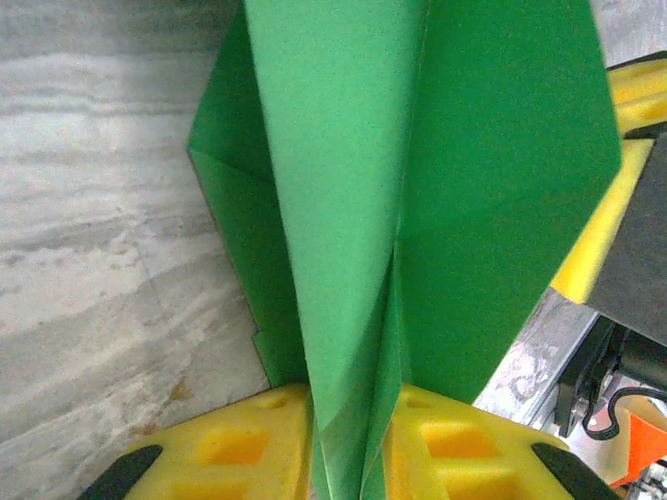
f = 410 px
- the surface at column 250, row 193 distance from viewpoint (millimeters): 66
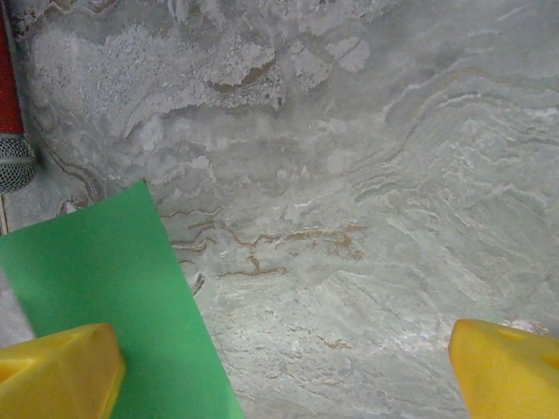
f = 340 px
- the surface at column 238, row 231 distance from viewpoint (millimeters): 172
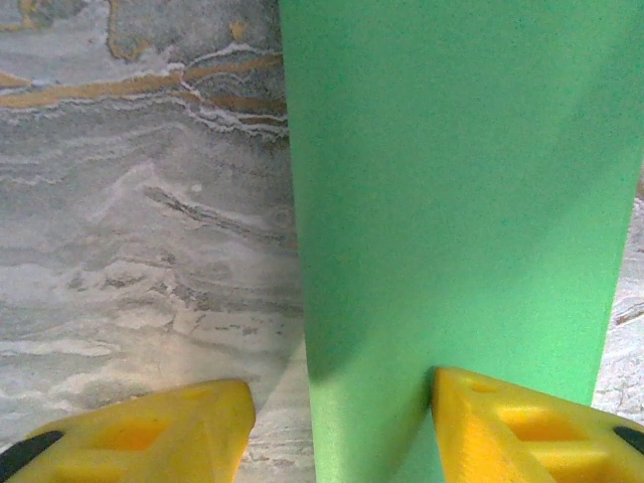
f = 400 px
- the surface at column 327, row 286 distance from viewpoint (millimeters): 85
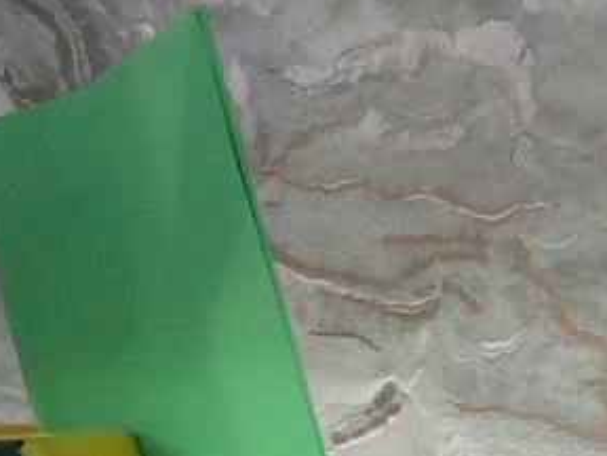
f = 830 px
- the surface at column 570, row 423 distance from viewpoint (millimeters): 127
